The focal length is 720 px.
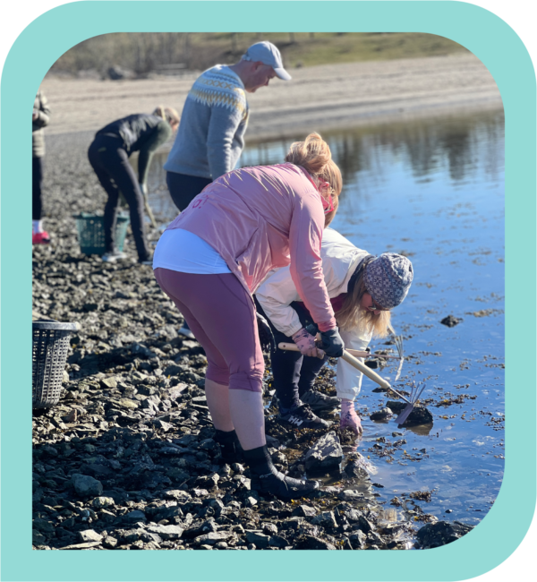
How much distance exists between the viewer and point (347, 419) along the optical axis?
12.9 ft

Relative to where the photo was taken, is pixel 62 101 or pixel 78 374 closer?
pixel 78 374

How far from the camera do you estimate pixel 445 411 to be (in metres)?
4.18

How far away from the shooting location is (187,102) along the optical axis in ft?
15.8

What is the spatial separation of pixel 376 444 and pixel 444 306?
2.48 m

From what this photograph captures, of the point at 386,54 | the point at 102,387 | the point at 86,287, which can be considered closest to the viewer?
the point at 102,387

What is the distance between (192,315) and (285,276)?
25.7 inches

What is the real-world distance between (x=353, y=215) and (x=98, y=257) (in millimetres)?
3827

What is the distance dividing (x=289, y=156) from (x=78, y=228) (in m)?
4.93

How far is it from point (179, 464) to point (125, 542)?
639 mm

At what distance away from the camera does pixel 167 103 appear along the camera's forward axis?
2438 cm

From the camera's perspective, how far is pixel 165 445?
12.2 feet

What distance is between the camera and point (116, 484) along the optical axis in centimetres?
338

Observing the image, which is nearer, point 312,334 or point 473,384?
point 312,334

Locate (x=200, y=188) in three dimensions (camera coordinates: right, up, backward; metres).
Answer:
(-0.47, 0.71, -4.94)

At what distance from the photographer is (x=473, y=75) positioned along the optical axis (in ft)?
92.5

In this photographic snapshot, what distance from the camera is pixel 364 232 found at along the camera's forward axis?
9016 millimetres

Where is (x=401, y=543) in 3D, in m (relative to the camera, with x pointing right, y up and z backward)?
(0.55, -1.05, -2.98)

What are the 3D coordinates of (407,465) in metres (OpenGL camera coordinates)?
(0.70, -0.88, -3.62)

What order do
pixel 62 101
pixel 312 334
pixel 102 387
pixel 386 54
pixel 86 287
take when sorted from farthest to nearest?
1. pixel 386 54
2. pixel 62 101
3. pixel 86 287
4. pixel 102 387
5. pixel 312 334

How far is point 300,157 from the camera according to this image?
127 inches

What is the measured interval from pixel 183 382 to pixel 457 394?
1.71m

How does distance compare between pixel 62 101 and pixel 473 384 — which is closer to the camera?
pixel 473 384
